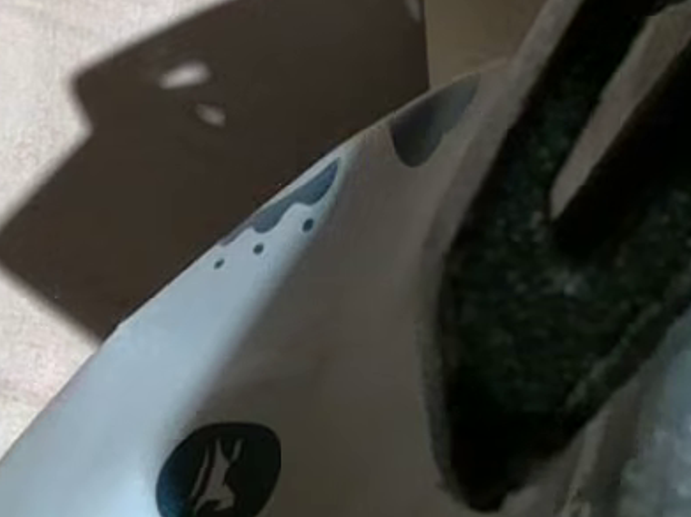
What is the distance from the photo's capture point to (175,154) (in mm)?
192

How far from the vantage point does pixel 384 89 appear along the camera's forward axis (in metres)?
0.218

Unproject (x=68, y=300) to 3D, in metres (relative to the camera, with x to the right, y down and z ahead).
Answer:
(-0.042, 0.006, 0.173)

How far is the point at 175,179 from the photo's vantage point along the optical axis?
0.189m

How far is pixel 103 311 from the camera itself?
17.4 cm

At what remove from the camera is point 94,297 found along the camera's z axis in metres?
0.174

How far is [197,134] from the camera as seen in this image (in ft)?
0.640

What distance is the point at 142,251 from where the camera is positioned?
0.595 ft

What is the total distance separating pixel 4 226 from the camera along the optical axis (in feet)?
0.570

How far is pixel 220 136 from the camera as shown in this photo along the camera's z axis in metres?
0.197
